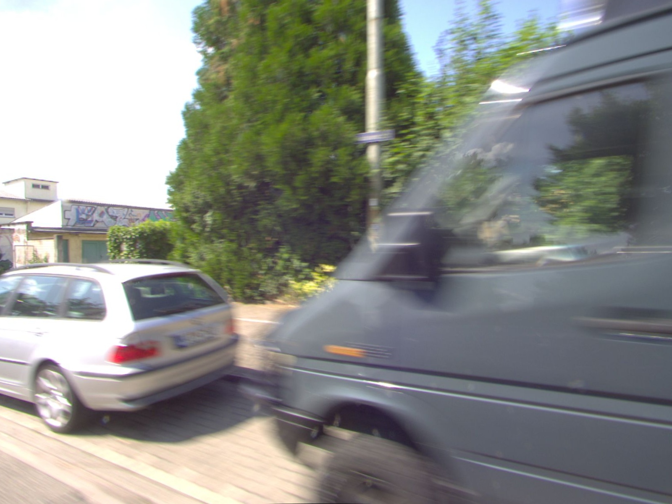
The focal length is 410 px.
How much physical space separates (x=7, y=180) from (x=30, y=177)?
4598 millimetres

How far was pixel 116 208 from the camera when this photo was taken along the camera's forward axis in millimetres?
31479

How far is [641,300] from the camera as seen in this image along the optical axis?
131 centimetres

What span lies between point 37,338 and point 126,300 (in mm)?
894

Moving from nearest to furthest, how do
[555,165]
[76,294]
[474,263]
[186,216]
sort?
1. [474,263]
2. [555,165]
3. [76,294]
4. [186,216]

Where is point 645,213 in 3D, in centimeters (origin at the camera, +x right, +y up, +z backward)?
(194, 23, -268)

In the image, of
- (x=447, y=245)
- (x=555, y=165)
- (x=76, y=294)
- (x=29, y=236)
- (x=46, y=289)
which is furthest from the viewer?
(x=29, y=236)

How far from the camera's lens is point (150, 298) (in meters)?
4.20

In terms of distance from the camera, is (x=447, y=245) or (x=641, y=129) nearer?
(x=447, y=245)

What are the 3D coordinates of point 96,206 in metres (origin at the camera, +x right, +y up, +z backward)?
(-17.92, 3.30, -30.12)

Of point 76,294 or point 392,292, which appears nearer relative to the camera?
point 392,292

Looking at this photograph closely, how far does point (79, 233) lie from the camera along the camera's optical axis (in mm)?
24400

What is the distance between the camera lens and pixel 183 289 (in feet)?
15.8

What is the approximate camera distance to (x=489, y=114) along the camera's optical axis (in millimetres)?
1588

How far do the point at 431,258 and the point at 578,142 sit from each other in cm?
194

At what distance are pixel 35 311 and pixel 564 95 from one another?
4847mm

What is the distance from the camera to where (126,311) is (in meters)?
3.43

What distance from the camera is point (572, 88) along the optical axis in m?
1.45

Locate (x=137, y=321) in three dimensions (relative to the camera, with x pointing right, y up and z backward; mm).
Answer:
(-1645, -559, -3340)

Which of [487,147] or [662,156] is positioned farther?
[662,156]

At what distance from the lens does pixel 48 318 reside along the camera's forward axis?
11.9 feet

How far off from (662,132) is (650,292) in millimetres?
1691

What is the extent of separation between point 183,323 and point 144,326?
1.25 ft
